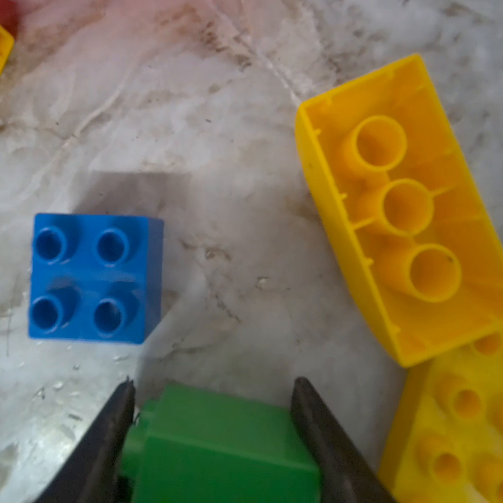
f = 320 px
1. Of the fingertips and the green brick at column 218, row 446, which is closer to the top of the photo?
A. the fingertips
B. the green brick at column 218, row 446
A.
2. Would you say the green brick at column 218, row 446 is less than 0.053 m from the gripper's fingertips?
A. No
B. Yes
B.
